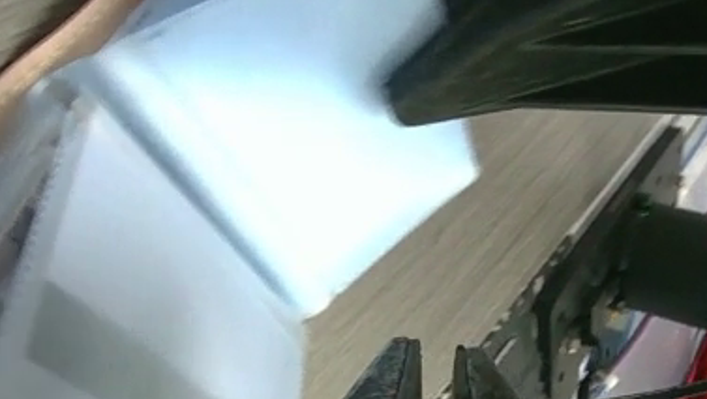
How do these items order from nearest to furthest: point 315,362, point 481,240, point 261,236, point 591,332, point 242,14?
point 242,14 < point 261,236 < point 315,362 < point 481,240 < point 591,332

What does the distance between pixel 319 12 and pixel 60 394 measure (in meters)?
0.09

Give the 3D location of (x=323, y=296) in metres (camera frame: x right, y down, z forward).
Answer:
(-0.007, 0.025, 0.210)

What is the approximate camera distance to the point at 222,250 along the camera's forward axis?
0.578ft

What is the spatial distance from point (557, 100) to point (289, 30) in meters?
0.06

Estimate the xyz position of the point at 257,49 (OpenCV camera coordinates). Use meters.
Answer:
(-0.018, -0.029, 0.164)

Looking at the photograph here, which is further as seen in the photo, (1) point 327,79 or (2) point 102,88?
(1) point 327,79

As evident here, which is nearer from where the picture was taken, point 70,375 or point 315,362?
point 70,375

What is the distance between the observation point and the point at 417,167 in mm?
205

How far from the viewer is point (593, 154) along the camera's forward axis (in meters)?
0.40

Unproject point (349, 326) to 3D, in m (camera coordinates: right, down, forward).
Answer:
(-0.001, 0.039, 0.248)

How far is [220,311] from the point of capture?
0.17m

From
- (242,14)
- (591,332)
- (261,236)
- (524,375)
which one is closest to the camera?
(242,14)

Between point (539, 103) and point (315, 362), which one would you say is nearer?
point (539, 103)

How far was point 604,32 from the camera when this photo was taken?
0.15m

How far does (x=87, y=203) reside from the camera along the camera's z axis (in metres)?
0.14

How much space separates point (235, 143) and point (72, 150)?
37 mm

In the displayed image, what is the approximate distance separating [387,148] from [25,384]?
0.312 feet

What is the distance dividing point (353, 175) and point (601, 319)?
0.886 ft

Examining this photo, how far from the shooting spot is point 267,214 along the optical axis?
18.2 cm

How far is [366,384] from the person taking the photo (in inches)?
4.52

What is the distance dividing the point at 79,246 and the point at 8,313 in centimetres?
1.6

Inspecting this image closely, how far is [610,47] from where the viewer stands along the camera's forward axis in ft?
0.51
